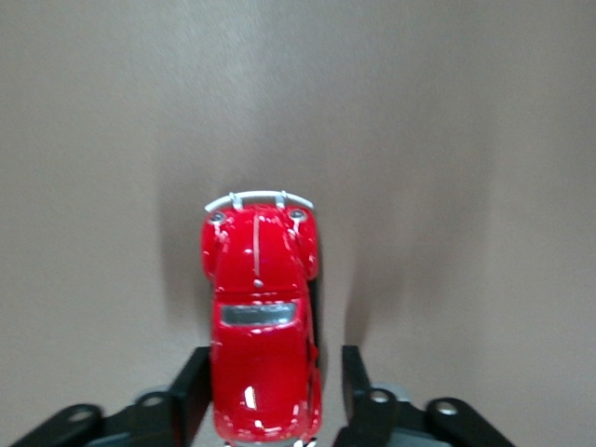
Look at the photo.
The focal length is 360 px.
Depth to the point at (182, 172), please. Measure in millimeters.
Depth: 152 mm.
how far away is the toy at (261, 316) from the camera in this shot
Measure in millimeters.
Roughly 129 mm from the viewpoint.
Please report the distance between the lens and the point at (148, 90). Measure in millimeters.
Estimated at 148 mm.
